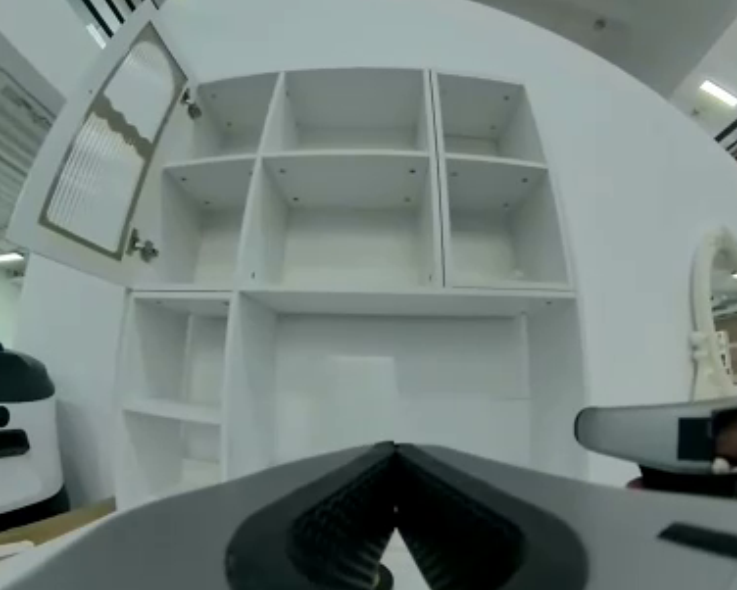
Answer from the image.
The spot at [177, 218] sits 0.685 m from the camera.
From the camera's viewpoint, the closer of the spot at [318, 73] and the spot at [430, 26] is the spot at [318, 73].
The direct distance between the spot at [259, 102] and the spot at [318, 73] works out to 0.212 m.
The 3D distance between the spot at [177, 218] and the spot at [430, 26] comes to 1.266 m.
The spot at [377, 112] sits 0.797 m from the camera.
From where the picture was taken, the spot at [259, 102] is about 0.765 m away.
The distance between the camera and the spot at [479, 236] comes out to 0.769 m.
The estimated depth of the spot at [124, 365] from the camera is 0.511 m.
